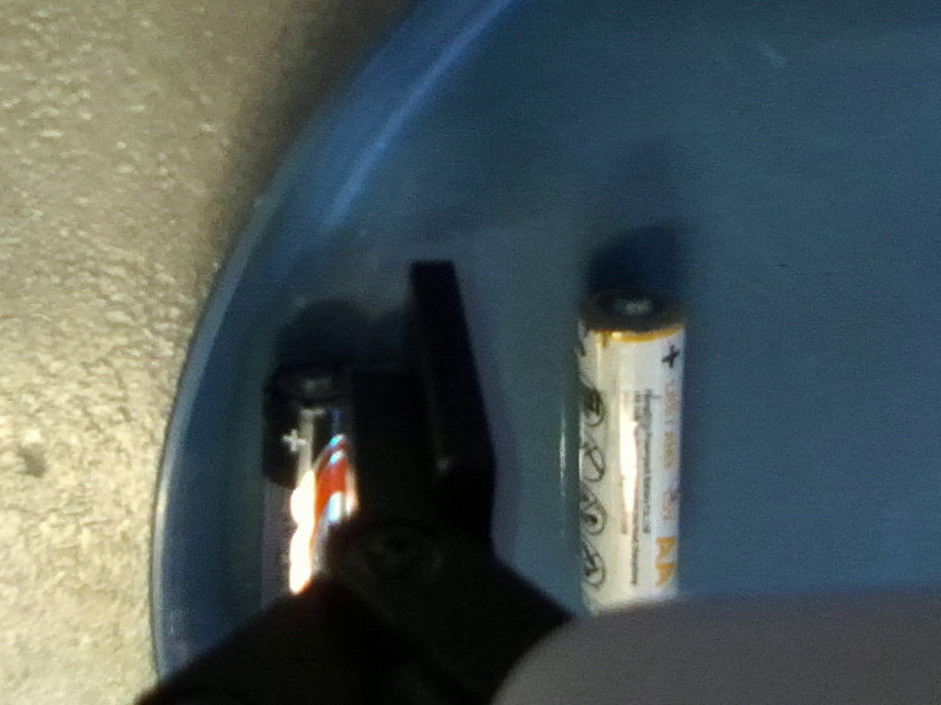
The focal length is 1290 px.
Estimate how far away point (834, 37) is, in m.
0.168
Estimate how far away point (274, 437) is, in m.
0.176
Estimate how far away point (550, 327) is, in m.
0.183
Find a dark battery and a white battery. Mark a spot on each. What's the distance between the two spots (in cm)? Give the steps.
Dark battery: at (314, 476), depth ≈ 17.6 cm
White battery: at (631, 453), depth ≈ 17.8 cm
Difference in the image plane ≈ 4.4 cm
Depth difference = 17.8 - 17.6 = 0.2 cm
Total distance = √(difference in the image plane² + depth difference²) = √(4.4² + 0.2²) = 4.4 cm
